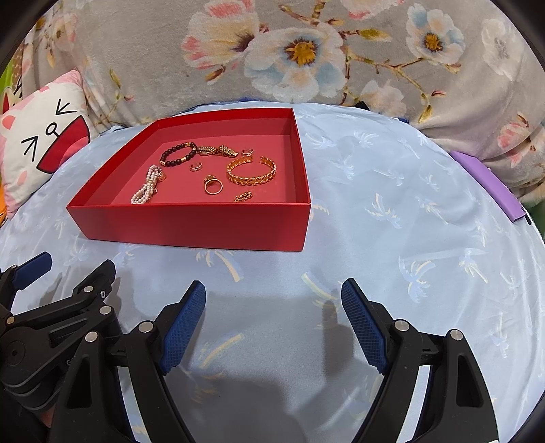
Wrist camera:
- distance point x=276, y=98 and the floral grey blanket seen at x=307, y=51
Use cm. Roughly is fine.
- 14 cm
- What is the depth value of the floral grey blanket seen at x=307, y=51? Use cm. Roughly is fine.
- 32 cm
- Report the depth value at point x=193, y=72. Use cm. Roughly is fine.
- 36 cm
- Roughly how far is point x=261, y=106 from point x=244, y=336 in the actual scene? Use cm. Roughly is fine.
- 43 cm
